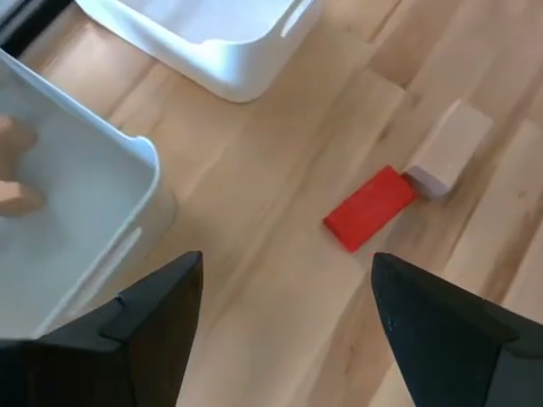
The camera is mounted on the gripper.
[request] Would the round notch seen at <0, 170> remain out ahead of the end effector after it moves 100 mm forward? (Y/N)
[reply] Y.
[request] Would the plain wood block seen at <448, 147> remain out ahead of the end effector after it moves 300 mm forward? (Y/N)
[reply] N.
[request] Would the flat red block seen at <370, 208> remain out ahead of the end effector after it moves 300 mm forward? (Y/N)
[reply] N.
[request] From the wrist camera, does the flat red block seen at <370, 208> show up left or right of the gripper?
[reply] Right for the flat red block seen at <370, 208>.
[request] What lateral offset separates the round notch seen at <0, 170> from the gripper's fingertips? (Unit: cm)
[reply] Around 19.3 cm left.
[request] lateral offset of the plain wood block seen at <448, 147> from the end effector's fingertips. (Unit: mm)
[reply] Just about 116 mm right.
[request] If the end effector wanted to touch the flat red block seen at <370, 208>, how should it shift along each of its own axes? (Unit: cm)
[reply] The gripper should go 6.5 cm right, 3.1 cm down and 14.0 cm forward.
